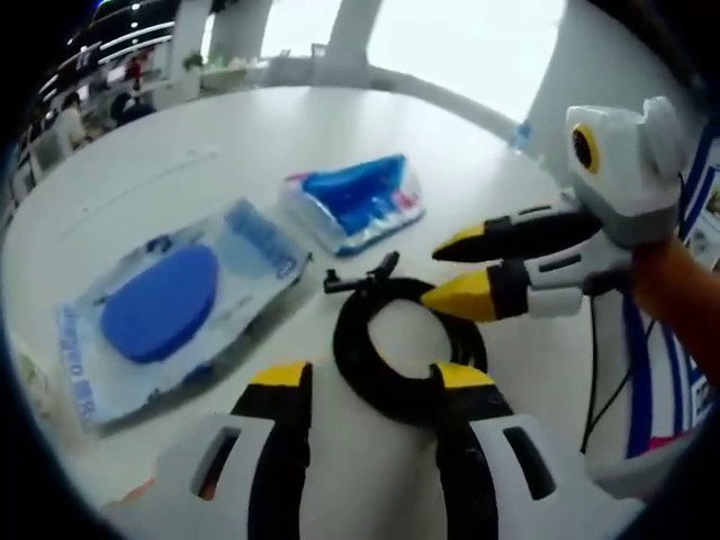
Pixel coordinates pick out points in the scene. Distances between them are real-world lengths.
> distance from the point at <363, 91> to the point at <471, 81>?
123.7 cm
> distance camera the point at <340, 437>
10.4 cm
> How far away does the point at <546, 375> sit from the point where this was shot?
15.5 cm
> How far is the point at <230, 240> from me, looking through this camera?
16.0 cm
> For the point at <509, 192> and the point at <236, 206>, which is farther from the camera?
the point at <509, 192>
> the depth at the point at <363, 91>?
102.0 cm
